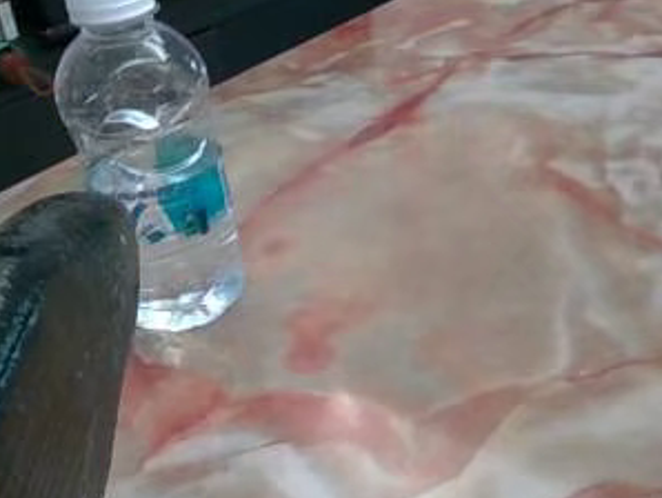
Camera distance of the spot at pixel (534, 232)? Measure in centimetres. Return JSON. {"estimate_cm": 37.5}
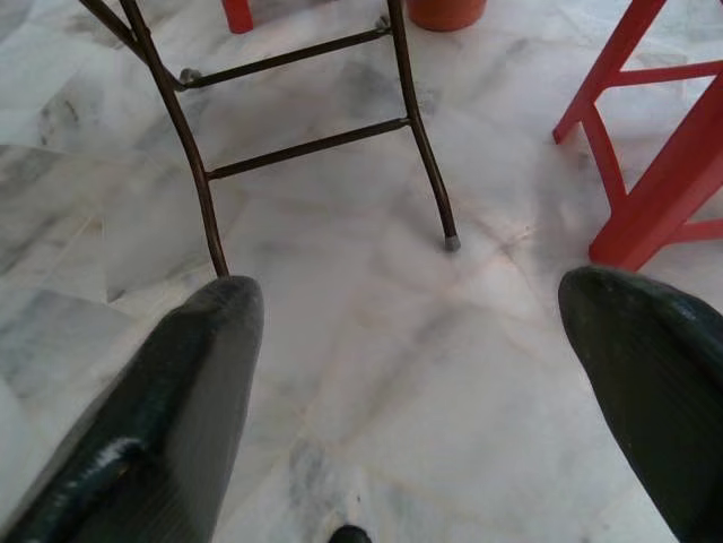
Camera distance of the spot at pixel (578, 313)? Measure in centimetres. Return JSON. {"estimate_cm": 9.5}
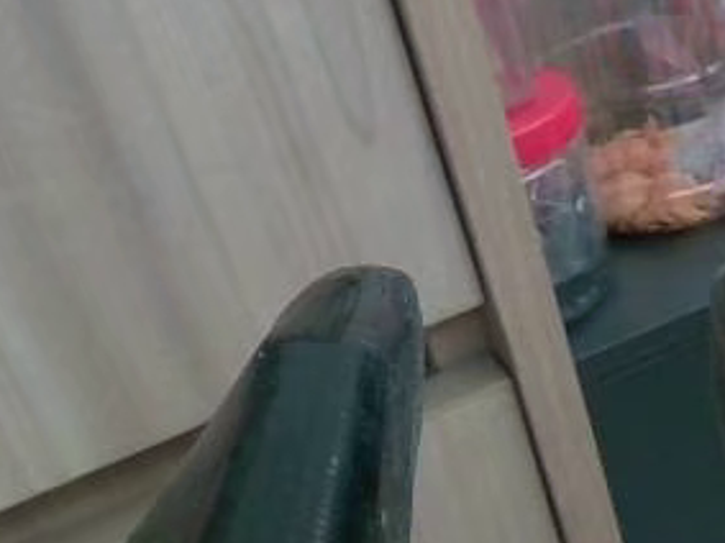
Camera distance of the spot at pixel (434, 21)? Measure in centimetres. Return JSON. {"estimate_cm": 22.3}
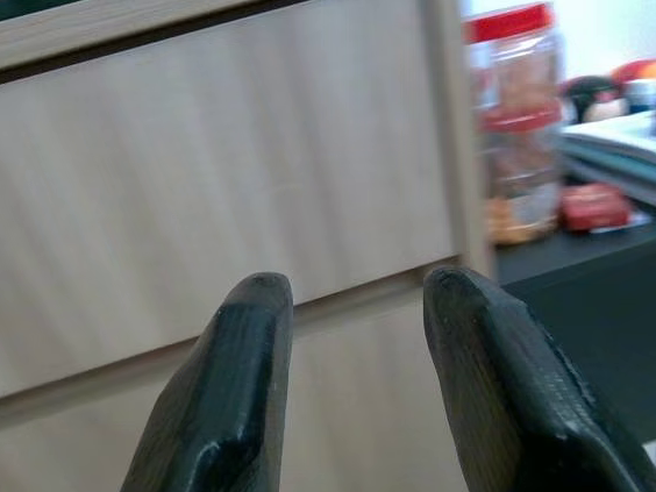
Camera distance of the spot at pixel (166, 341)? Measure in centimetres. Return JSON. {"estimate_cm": 26.3}
